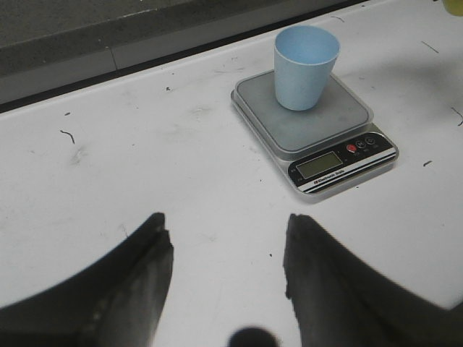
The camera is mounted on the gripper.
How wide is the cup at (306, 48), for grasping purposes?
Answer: 2.6 in
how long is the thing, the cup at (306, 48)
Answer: 3.9 in
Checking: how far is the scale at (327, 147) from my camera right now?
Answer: 17.3 in
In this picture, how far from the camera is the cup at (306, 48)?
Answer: 17.4 in
